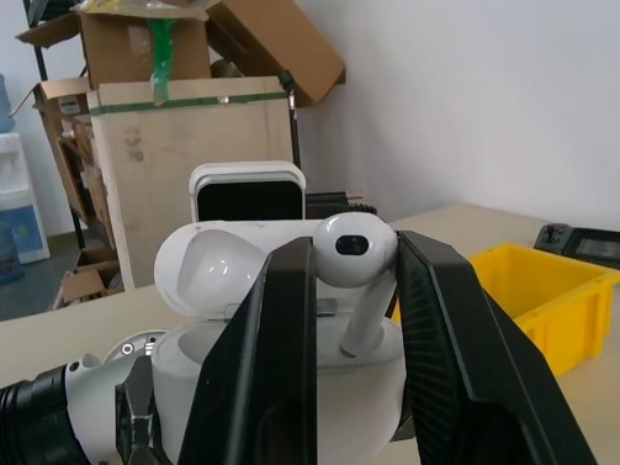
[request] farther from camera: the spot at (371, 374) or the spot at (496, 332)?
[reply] the spot at (371, 374)
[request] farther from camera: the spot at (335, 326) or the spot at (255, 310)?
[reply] the spot at (335, 326)
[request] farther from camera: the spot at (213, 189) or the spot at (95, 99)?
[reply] the spot at (95, 99)
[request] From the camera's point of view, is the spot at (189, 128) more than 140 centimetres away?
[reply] no
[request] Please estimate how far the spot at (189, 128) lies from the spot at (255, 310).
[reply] approx. 105.1 centimetres
